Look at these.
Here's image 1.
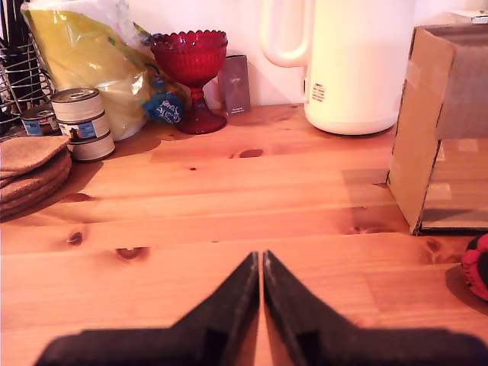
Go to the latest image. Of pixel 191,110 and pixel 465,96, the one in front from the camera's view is pixel 465,96.
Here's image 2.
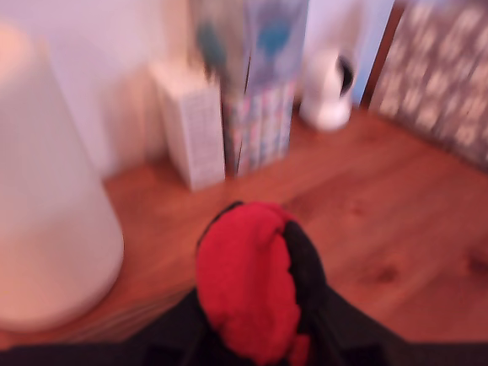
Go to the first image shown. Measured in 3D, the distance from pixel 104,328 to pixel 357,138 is 419 mm.
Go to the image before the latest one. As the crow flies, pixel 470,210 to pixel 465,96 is 132 mm.
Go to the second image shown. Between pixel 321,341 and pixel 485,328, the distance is 378 mm.
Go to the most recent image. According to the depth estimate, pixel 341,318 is 86 mm from the camera.
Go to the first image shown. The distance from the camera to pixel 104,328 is 265 mm.
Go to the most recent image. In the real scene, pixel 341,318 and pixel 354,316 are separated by 4 mm, point to point.
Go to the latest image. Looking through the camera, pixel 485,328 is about 372 mm away.
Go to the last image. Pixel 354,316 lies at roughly 88 mm from the camera.
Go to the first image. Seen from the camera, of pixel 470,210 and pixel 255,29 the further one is pixel 255,29.
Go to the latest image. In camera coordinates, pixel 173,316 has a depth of 89 mm.
